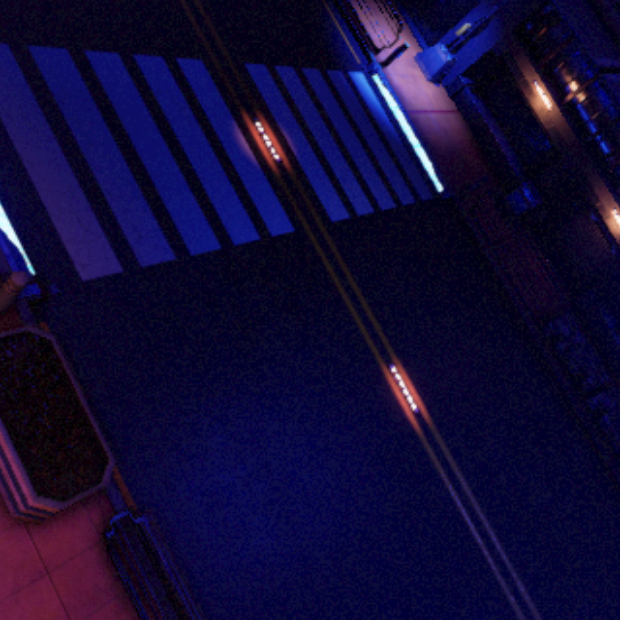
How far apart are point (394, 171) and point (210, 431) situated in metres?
10.1

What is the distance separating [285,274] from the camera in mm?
13049

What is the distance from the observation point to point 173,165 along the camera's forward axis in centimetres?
1241

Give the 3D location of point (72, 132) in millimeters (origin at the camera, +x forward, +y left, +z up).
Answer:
(11298, 4084, 3149)

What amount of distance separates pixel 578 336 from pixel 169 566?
1445 centimetres

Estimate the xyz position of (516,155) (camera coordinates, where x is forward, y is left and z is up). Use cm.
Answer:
(2131, -748, 559)

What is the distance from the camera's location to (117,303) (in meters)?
10.4

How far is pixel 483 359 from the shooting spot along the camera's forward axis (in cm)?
1626

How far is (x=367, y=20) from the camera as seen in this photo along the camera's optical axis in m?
20.2

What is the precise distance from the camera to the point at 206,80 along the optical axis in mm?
14102

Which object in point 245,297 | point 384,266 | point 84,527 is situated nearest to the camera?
point 84,527

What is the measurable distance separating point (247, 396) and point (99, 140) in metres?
5.32

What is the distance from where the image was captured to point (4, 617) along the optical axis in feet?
25.3

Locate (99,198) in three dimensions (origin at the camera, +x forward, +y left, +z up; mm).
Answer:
(11065, 3530, 1952)

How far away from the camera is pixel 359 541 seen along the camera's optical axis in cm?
1135

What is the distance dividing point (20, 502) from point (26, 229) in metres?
4.23

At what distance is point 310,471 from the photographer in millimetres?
11339

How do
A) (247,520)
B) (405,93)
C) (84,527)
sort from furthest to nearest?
1. (405,93)
2. (247,520)
3. (84,527)

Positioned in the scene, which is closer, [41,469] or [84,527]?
[41,469]

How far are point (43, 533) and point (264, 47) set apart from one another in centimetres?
1256

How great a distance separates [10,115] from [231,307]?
15.8ft

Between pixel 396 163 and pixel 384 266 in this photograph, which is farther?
pixel 396 163
